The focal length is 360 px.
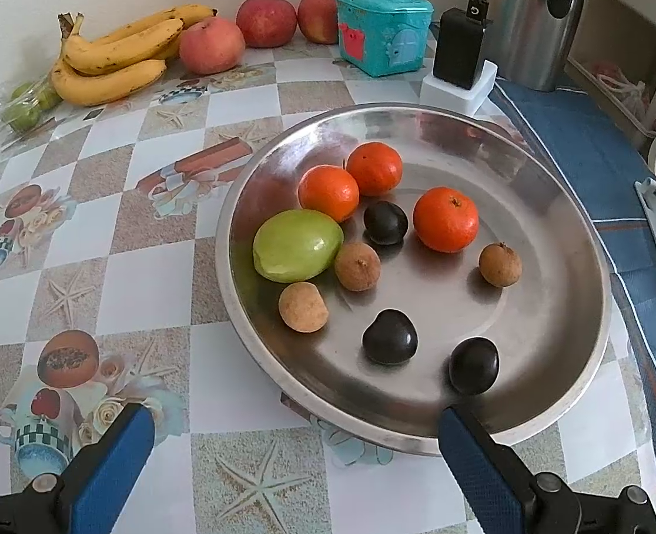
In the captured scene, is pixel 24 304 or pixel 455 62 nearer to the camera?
pixel 24 304

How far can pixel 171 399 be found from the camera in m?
0.167

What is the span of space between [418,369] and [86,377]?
190mm

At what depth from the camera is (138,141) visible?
282mm

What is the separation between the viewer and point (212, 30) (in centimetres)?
30.6

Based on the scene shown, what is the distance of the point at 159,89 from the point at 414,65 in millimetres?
277

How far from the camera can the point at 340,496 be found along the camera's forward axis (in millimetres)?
144

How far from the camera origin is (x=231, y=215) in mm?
191

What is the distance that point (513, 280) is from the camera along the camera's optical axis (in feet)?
0.620

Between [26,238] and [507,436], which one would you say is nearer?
[507,436]

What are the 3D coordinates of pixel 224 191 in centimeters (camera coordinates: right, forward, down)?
(-7.2, 24.5, -5.4)

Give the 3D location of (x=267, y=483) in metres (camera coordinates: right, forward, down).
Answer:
(-0.027, 0.146, 0.101)

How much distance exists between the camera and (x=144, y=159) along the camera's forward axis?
267 millimetres

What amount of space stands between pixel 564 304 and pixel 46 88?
583 millimetres

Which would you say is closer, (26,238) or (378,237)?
(378,237)

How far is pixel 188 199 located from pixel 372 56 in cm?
22.8

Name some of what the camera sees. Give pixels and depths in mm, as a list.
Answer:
- green fruit [297, 245]: 181 mm
- charger [460, 49]: 247 mm
- teal box [381, 29]: 285 mm
- steel plate [560, 232]: 209 mm

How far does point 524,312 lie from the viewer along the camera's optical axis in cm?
19.5
